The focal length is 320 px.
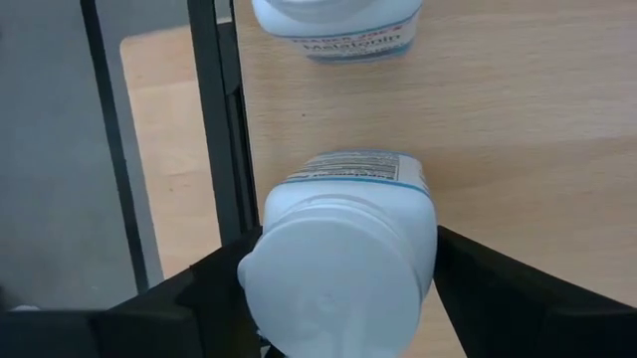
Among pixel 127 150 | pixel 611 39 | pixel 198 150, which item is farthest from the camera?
pixel 127 150

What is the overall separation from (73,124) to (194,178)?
3.230 feet

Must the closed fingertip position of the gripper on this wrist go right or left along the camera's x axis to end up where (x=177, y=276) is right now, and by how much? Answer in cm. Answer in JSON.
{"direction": "left", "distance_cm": 4.1}

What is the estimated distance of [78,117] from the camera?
1019 millimetres

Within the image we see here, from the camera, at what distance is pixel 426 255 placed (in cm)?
8.3

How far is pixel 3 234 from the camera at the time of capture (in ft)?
4.031

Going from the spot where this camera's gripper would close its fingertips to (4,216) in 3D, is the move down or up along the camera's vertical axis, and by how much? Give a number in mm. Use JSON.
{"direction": "down", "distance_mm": 110}

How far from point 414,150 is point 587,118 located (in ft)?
0.221

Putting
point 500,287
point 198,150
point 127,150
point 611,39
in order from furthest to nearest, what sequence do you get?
point 127,150 > point 198,150 > point 611,39 > point 500,287

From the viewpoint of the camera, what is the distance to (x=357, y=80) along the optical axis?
0.143 metres

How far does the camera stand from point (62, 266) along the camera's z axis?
3.880 ft

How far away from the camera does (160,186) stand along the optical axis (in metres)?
0.349

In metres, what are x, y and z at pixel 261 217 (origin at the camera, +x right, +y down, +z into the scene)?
(-0.031, 0.018, 0.169)

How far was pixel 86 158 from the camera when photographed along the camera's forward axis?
3.446 feet

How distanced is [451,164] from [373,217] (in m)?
0.085

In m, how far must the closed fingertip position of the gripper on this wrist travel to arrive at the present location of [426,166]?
0.057

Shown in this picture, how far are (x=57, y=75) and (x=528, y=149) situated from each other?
130.6 centimetres

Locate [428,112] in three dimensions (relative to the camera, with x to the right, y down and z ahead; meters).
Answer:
(0.047, -0.030, 0.139)

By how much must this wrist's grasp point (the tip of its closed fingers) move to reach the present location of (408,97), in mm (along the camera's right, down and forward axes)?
(28, -56, 30)

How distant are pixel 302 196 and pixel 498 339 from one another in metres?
0.056

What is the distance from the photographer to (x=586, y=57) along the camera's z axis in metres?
0.122

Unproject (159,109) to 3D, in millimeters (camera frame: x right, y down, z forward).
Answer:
(-165, -74, 328)

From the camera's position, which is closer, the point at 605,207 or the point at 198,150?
the point at 605,207

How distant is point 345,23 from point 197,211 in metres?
0.300

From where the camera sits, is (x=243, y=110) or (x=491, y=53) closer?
(x=491, y=53)

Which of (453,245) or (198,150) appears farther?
(198,150)

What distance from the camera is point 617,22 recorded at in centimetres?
11.8
